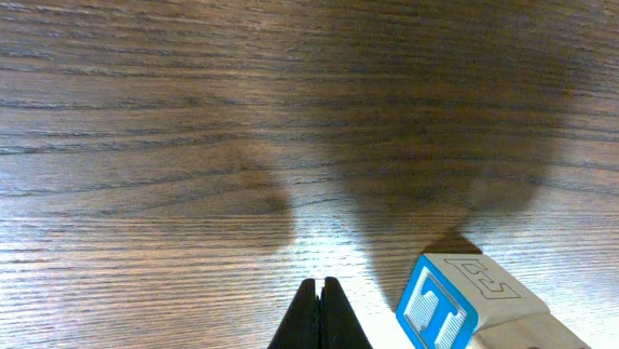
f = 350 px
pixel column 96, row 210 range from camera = 87 mm.
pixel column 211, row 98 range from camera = 83 mm.
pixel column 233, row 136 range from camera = 88 mm.
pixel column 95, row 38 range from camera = 73 mm.
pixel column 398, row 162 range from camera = 104 mm.
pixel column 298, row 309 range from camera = 74 mm.
